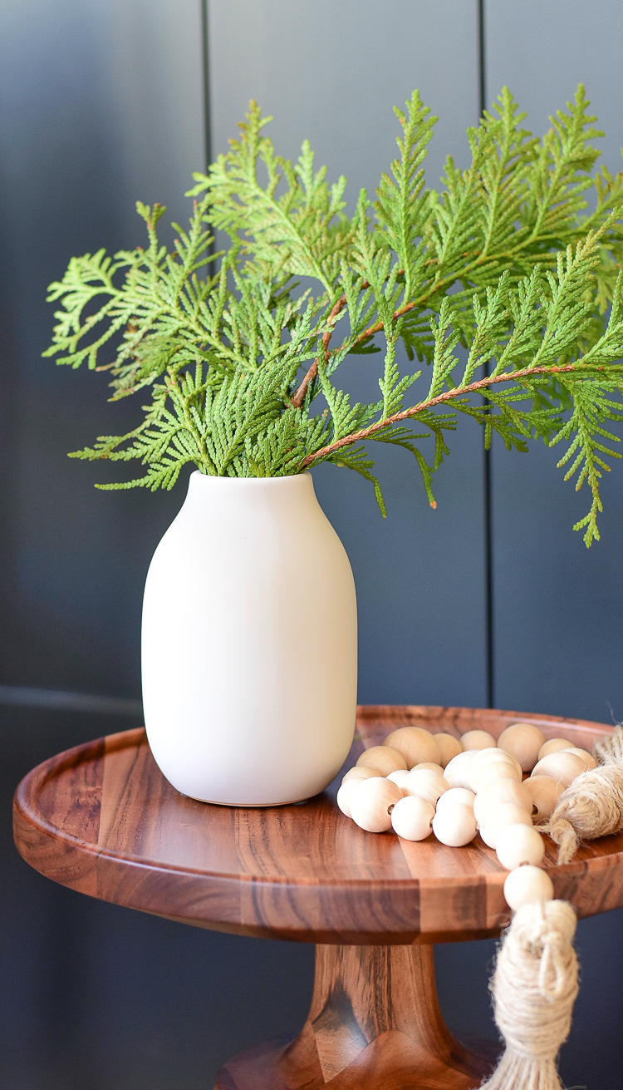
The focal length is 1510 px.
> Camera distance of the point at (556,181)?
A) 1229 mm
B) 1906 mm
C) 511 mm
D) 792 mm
D)
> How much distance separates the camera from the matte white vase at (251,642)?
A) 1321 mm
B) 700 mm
B)
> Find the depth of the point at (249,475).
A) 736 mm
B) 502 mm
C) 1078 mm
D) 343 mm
A)
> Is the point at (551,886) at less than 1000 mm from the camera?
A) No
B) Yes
B)
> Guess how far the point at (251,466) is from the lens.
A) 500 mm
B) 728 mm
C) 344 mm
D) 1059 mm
B)
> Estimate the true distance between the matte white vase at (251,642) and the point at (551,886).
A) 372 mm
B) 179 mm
B)
